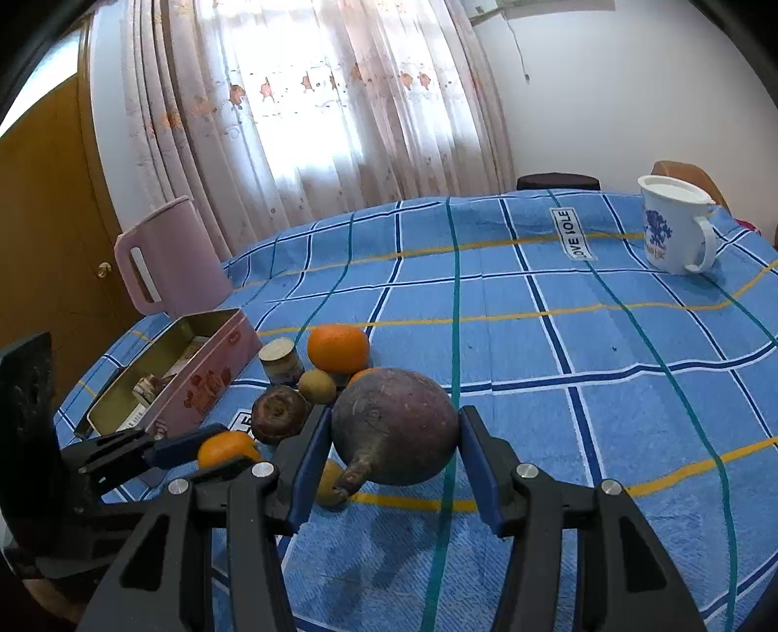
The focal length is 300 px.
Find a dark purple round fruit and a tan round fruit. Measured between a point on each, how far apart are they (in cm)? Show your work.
Dark purple round fruit: pixel (395, 424), depth ≈ 9.5 cm
Tan round fruit: pixel (317, 387), depth ≈ 19.5 cm
Offset in the image plane ≈ 5.2 cm
Depth offset = 19.5 - 9.5 = 10.0 cm
Total distance = √(offset in the image plane² + depth offset²) = √(5.2² + 10.0²) = 11.3 cm
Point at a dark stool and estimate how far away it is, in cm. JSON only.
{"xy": [536, 181], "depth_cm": 160.1}
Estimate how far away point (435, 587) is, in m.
0.09
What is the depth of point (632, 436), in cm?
11.4
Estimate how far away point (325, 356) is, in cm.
21.0
